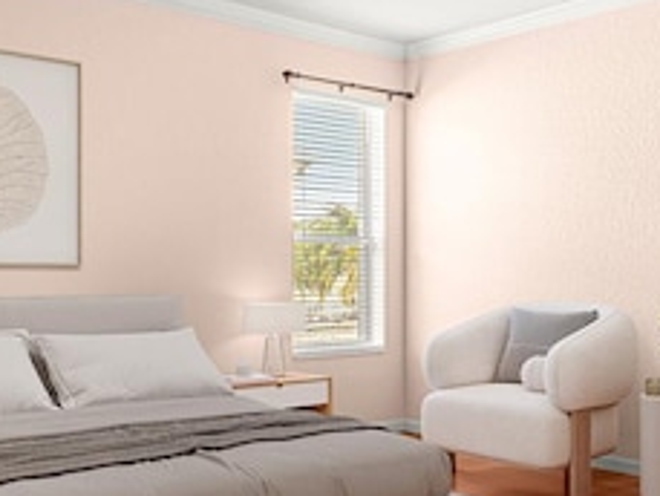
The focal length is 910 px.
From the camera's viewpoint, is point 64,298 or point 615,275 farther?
point 615,275

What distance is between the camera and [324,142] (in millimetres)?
6396

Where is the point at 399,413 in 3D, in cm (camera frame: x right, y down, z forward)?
(46, 122, 680)

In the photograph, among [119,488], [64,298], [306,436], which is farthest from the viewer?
[64,298]

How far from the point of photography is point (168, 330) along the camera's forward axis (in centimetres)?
503

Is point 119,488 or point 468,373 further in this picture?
point 468,373

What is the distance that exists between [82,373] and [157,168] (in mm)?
1611

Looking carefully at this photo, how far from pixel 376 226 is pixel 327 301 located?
2.37ft

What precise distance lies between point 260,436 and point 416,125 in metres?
3.94

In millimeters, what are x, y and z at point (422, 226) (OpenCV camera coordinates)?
(620, -153, 6795)

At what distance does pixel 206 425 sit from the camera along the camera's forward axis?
3.45 metres

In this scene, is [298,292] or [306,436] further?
[298,292]

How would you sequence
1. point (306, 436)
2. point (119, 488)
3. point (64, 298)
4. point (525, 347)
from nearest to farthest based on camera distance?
point (119, 488), point (306, 436), point (64, 298), point (525, 347)

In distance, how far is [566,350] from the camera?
493cm

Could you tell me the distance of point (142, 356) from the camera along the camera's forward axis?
4318 millimetres

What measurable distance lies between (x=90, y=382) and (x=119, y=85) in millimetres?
1871

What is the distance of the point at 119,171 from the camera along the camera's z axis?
5.09m

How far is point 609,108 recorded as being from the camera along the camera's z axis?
577 cm

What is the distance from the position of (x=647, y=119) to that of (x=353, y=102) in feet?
6.27

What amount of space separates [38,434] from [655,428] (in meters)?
3.02

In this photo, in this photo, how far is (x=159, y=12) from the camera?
5.30 meters

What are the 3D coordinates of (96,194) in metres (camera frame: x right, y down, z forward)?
(-1.32, -0.30, 4.95)

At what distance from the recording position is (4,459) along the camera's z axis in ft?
9.04
